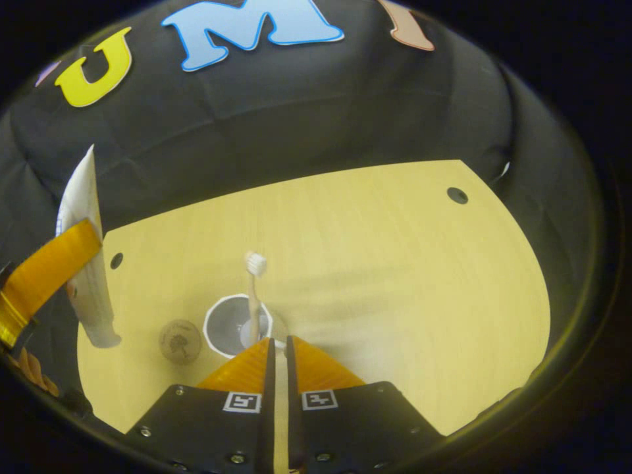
- From where this photo was taken, how far away is the spot at pixel [422, 353] (millimetres)? Digits only.
= 222
- hey which is further back, the spot at pixel [132, 319] or the spot at pixel [172, 106]
= spot at pixel [172, 106]
- Distance of the spot at pixel [282, 231] from the lens (millimetres)? Digits only.
= 370
- Please report the distance between the lens and the cup @ [233, 326]. Use millimetres. Digits only.
= 211
- Estimate the camera's range to the spot at pixel [372, 116]. Use millimetres. Digits only.
= 423
- Can you tell if the spot at pixel [353, 166] is closer to the camera than the spot at pixel [433, 195]?
= No.
